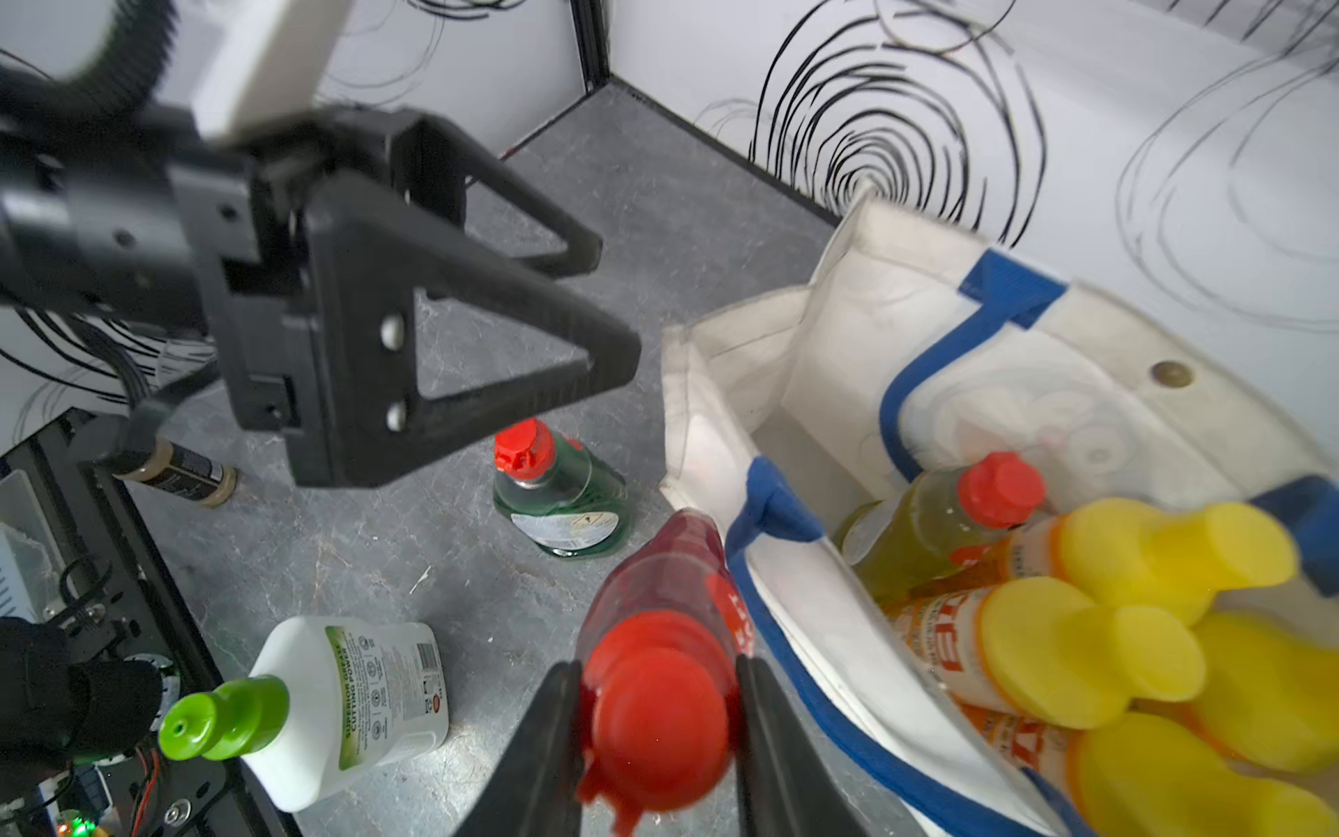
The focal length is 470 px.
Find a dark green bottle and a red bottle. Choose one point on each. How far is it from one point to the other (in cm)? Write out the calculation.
Dark green bottle: pixel (560, 495), depth: about 26.7 cm
Red bottle: pixel (667, 632), depth: about 8.4 cm
Difference across the image: about 5.7 cm
Depth difference = 26.7 - 8.4 = 18.3 cm
Straight-line distance = sqrt(difference across the image^2 + depth difference^2) = sqrt(5.7^2 + 18.3^2) = 19.2 cm
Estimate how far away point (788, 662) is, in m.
0.309
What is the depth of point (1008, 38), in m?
0.369
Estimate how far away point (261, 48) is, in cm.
10.2
